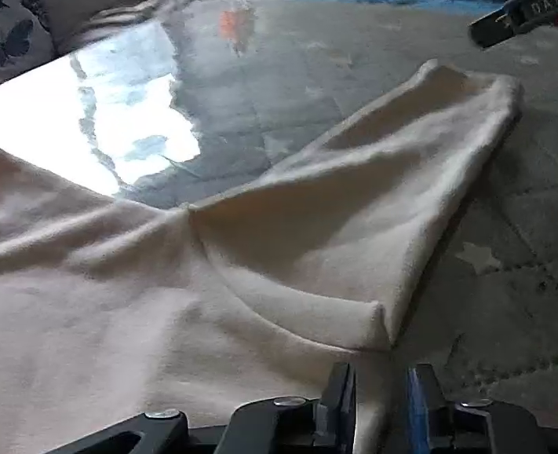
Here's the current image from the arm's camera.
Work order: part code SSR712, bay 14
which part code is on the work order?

The part code is SSR712.

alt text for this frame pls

A pale garment with one sleeve spread out, seen over the dark jaws of a gripper.

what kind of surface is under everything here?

It's a grey, quilted-looking surface with a pale star pattern and a shiny patch reflecting light.

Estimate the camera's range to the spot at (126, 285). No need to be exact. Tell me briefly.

Somewhere near 25 centimetres.

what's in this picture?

A cream or beige piece of clothing lies with a sleeve stretched to the right, and dark gripper parts show along the bottom edge.

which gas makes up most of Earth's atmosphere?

Nitrogen

